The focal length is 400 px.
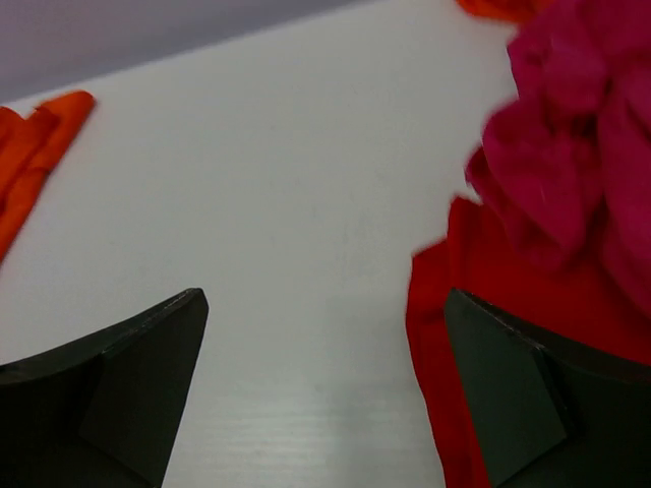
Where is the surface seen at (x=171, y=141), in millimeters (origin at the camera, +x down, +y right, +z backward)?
(-110, -164, -436)

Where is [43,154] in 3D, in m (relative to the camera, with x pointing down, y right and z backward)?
(-0.099, -0.312, -0.443)

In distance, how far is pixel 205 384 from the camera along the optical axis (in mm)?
266

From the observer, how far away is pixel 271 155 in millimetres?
380

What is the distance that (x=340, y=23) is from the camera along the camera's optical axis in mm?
478

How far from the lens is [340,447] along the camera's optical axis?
223mm

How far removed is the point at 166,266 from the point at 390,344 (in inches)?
7.78

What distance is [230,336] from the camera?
0.926 feet

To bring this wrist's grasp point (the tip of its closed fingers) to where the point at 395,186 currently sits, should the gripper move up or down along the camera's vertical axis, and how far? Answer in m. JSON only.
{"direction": "up", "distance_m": 0.065}

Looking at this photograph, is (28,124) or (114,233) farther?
(28,124)

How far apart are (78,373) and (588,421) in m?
0.092

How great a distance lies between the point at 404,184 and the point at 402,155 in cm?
3.3

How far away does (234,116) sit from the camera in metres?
0.431

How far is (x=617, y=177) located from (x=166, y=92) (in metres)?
0.482

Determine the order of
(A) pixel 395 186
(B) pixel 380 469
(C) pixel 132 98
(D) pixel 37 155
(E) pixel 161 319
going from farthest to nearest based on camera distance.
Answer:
(C) pixel 132 98, (D) pixel 37 155, (A) pixel 395 186, (B) pixel 380 469, (E) pixel 161 319

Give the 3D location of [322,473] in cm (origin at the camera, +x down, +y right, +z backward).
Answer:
(12.7, 0.1, -21.8)

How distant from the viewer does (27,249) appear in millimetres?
394

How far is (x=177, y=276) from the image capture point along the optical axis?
326mm

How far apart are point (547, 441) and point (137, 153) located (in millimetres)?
460

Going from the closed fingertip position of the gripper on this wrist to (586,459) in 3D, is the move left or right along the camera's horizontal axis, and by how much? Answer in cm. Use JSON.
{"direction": "right", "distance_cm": 4.5}

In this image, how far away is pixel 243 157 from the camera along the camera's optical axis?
389mm

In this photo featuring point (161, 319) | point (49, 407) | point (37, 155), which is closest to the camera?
point (49, 407)

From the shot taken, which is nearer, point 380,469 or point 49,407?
point 49,407

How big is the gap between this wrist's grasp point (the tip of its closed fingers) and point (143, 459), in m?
0.075

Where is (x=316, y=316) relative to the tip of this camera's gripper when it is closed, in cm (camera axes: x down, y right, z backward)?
(3.0, -0.4, -12.4)

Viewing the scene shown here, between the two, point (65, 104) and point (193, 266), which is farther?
point (65, 104)

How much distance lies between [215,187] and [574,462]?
1.146 feet
